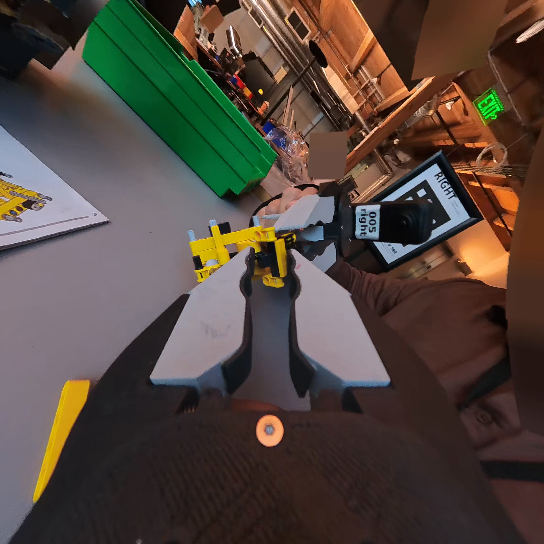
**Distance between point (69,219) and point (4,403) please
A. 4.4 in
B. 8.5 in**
A.

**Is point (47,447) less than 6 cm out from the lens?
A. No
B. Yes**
A.

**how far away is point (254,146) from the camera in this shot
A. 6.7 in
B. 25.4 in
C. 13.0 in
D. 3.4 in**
C.

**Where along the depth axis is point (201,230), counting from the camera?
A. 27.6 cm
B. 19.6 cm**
A.

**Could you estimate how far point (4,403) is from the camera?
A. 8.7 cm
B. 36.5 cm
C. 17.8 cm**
A.

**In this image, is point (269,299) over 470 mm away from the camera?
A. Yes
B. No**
B.

